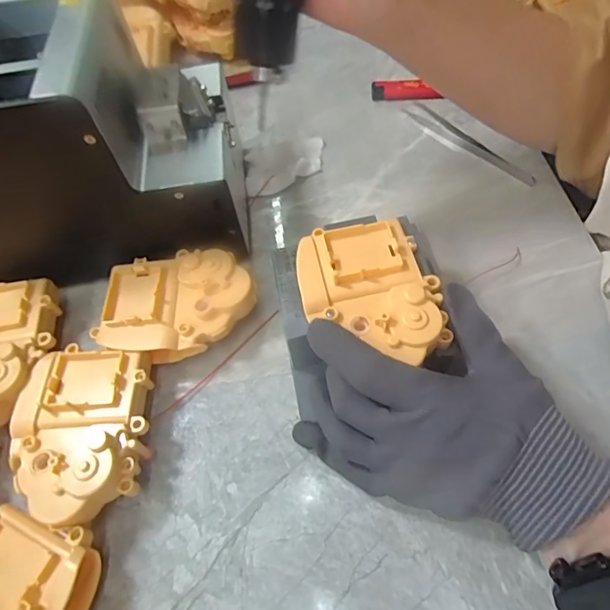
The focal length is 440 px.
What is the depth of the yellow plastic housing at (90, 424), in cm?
25.8
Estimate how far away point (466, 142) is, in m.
0.374
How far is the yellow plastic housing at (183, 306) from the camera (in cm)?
29.6
